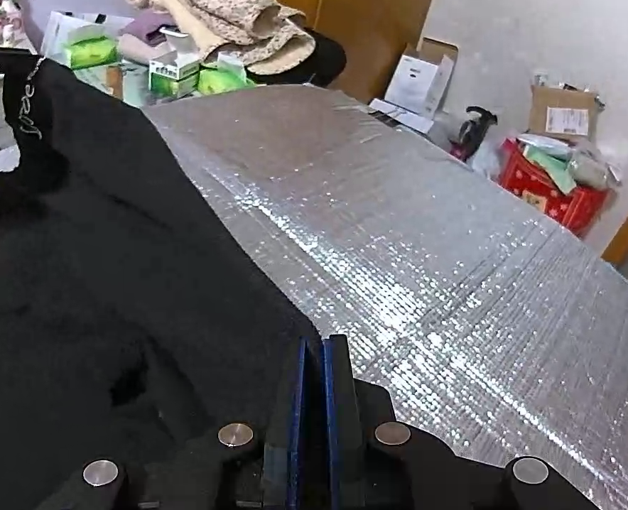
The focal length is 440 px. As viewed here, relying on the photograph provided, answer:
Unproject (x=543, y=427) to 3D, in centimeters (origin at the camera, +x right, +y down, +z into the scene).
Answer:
(18.5, 14.2, 30.1)

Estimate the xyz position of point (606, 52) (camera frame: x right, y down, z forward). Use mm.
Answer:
(871, -590, 985)

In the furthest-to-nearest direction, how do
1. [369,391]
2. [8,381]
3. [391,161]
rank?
1. [391,161]
2. [8,381]
3. [369,391]

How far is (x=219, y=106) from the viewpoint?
591 mm

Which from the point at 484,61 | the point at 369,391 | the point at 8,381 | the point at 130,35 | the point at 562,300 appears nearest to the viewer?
the point at 369,391

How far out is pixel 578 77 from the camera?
1.09m

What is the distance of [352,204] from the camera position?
47.0cm

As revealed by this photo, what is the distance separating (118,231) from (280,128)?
1.053ft

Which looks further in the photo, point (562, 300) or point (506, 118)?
point (506, 118)

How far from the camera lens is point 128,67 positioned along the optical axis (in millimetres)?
949

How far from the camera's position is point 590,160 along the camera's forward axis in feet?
3.24

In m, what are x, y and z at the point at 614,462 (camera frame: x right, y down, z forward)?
(0.255, 0.183, 0.279)

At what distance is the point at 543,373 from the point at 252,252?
0.933ft

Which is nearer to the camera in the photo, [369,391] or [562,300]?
[369,391]

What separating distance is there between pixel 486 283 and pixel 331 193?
0.626 ft

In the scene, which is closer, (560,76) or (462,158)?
(560,76)

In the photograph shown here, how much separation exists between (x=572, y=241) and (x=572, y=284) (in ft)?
0.32

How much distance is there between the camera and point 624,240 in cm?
115.5

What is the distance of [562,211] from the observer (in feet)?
3.40

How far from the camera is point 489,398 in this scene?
31.6cm

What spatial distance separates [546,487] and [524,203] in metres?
0.57

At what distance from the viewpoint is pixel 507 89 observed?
128.4 cm

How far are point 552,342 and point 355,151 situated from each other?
337 mm
